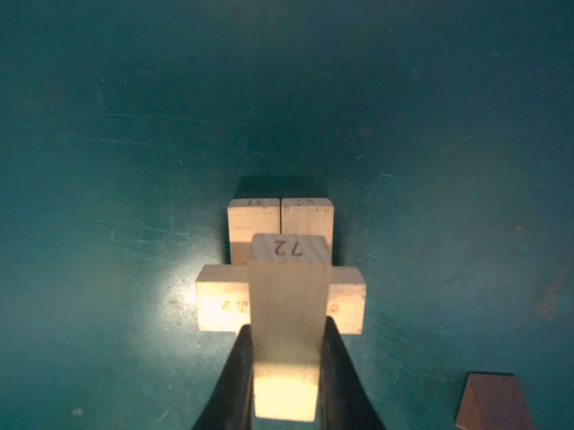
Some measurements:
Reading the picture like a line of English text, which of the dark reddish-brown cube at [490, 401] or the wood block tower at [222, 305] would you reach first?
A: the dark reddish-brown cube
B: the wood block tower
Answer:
B
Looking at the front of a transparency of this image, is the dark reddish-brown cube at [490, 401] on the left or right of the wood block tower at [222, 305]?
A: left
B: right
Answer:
B
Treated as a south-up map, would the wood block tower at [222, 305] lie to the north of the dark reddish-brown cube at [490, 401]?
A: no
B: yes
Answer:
A
